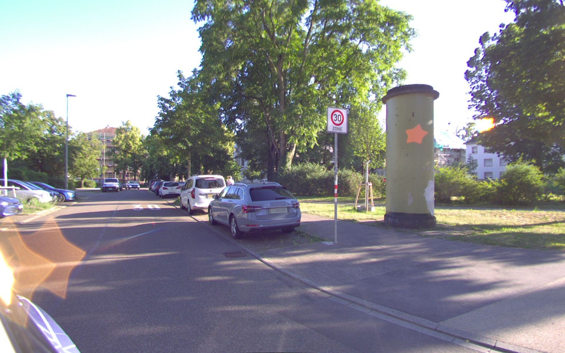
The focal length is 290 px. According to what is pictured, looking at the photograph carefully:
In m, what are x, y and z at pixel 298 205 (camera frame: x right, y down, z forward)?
(0.54, 0.77, 7.82)

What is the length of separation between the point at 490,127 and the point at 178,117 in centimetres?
4894

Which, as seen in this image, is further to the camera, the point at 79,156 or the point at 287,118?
the point at 79,156

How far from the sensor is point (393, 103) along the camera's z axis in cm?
907

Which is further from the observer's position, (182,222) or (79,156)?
(79,156)

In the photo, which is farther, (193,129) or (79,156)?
(79,156)

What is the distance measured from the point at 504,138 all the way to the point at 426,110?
5370 centimetres

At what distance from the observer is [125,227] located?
953 cm

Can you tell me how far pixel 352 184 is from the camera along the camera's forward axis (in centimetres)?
2106

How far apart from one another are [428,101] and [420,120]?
0.61 meters

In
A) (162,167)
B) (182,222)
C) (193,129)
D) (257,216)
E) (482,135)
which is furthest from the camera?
(162,167)

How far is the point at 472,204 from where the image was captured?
16.2 metres

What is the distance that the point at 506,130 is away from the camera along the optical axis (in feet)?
146

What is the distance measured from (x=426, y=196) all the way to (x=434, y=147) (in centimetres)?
147

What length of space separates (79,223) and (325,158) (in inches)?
1656

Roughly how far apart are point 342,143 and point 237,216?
95.5 ft

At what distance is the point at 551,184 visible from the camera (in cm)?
1600

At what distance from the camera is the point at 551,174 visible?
52.2 feet

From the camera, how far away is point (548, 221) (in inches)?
375

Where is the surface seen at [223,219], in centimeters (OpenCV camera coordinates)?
(-167, 131, 898)

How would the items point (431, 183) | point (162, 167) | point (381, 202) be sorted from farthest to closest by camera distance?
point (162, 167)
point (381, 202)
point (431, 183)

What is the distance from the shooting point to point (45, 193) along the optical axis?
16.6m

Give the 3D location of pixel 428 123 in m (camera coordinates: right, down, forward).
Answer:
(4.46, -1.49, 8.72)
